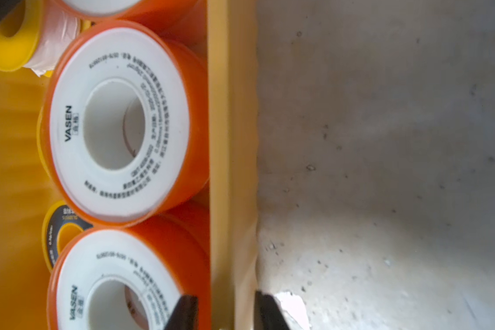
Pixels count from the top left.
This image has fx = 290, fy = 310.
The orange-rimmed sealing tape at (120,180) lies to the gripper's left.
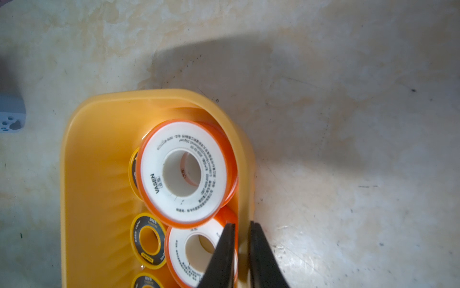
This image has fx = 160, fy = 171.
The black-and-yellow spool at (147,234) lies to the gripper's left.
